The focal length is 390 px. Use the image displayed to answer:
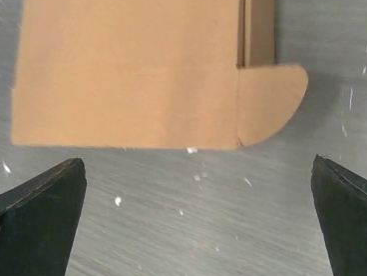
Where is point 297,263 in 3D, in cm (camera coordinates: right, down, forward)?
(9.7, 10.5, 33.1)

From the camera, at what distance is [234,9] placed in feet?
0.941

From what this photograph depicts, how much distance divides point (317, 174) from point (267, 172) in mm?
209

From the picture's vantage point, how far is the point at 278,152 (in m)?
0.342

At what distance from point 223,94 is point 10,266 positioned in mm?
210

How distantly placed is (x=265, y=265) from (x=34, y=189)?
277 millimetres

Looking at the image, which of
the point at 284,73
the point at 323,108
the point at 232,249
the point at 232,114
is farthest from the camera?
the point at 232,249

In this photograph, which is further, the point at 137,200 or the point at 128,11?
the point at 137,200

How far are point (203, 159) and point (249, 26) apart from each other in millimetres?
140

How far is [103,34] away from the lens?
350 millimetres

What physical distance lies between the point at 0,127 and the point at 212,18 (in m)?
0.367

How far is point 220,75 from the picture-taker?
287 mm

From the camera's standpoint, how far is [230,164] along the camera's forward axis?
1.196 feet

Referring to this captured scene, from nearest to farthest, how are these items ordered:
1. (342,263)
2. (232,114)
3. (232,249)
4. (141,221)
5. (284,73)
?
1. (342,263)
2. (284,73)
3. (232,114)
4. (232,249)
5. (141,221)

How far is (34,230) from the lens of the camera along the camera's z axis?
0.109m

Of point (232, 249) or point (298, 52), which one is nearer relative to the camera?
point (298, 52)

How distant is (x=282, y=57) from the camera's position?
1.123 feet

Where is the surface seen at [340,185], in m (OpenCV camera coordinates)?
(0.047, 0.014, 0.116)

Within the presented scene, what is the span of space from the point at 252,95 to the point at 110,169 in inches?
8.58

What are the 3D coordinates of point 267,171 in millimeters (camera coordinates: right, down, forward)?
(75, 29, 347)

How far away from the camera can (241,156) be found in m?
0.359

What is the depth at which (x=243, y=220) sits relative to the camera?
0.357 metres
